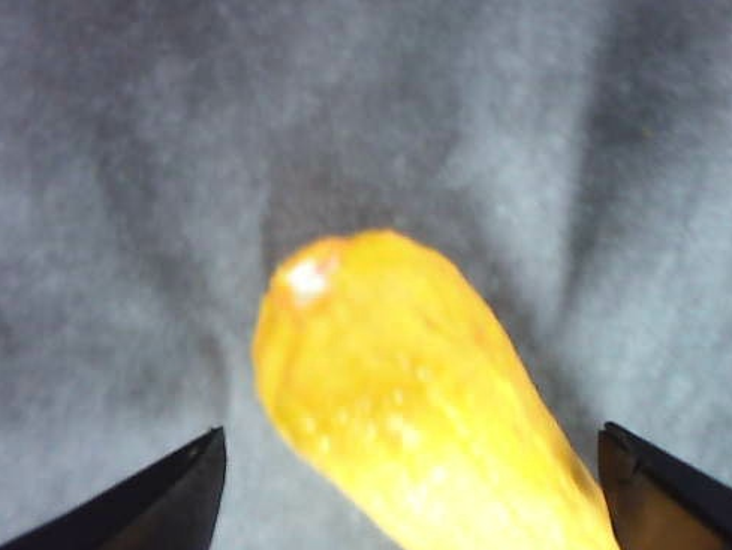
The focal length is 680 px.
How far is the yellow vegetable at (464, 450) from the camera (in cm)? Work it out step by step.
Physical span ≈ 3.8 cm
Endpoints: (378, 525), (534, 391)
Apparent span = √((534 - 378)² + (525 - 391)²) = 206 px
Distance from the camera = focal length · physical span / apparent span = 680 · 3.8 / 206 = 12.5 cm
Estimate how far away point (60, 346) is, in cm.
12.8
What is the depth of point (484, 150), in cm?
13.8
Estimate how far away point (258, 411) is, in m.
0.146
